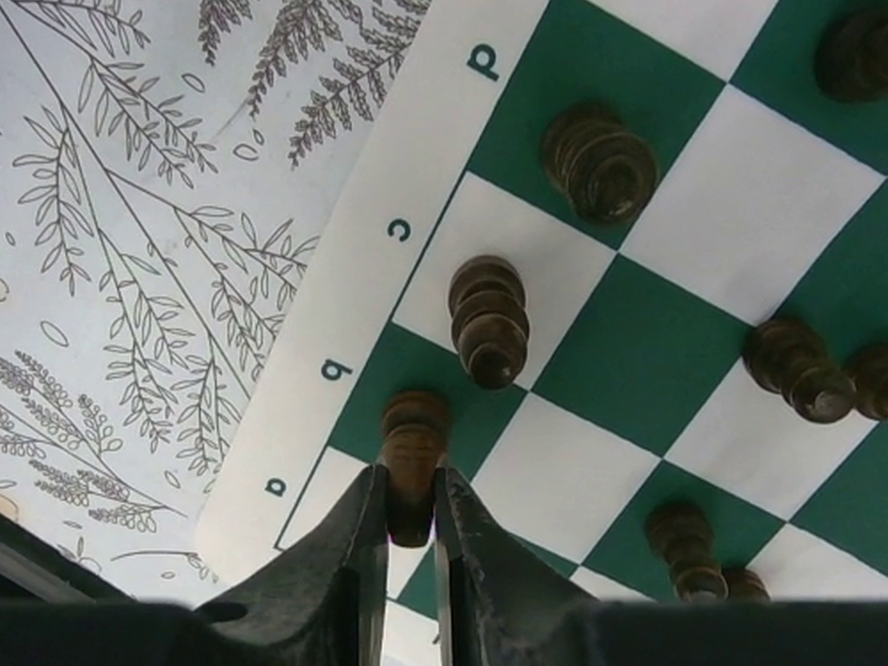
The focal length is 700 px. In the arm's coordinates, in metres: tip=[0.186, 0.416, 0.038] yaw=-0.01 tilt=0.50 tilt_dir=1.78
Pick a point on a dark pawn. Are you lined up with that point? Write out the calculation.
Dark pawn: pixel (789, 363)
Spot straight below the gripper: (407, 488)
Gap right in the image ≈ 0.076 m
Gap up in the image ≈ 0.028 m
Image right, in the arm's axes = (cos(yaw), sin(yaw)) = (cos(-0.01), sin(-0.01)) = (1.000, -0.010)
Image up, in the arm's axes = (-sin(yaw), cos(yaw)) = (0.010, 1.000)
Move = gap right * image right + gap up * image up = 0.076 * (1.000, -0.010) + 0.028 * (0.010, 1.000) = (0.076, 0.027) m
New position = tip + move = (0.186, 0.416) + (0.076, 0.027) = (0.262, 0.443) m
Length of the move = sqrt(0.076^2 + 0.027^2) = 0.081 m
Lined up (within 0.02 m)? 0.081 >= 0.02, so no
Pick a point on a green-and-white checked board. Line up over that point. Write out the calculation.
Green-and-white checked board: pixel (824, 212)
Spot straight below the gripper: (407, 488)
Gap right in the image ≈ 0.083 m
Gap up in the image ≈ 0.056 m
Image right, in the arm's axes = (cos(yaw), sin(yaw)) = (cos(-0.01), sin(-0.01)) = (1.000, -0.010)
Image up, in the arm's axes = (-sin(yaw), cos(yaw)) = (0.010, 1.000)
Move = gap right * image right + gap up * image up = 0.083 * (1.000, -0.010) + 0.056 * (0.010, 1.000) = (0.084, 0.055) m
New position = tip + move = (0.186, 0.416) + (0.084, 0.055) = (0.270, 0.471) m
Length of the move = sqrt(0.084^2 + 0.055^2) = 0.100 m
Lined up before the move (within 0.02 m)? 0.100 >= 0.02, so no
